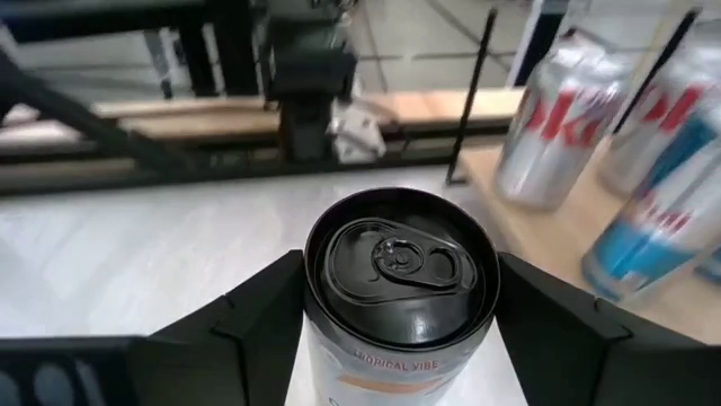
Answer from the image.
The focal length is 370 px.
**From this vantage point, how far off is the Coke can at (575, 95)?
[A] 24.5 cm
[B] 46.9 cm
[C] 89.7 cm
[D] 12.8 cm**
A

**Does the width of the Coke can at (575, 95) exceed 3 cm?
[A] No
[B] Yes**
B

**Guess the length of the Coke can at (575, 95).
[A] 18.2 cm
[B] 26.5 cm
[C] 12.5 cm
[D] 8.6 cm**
C

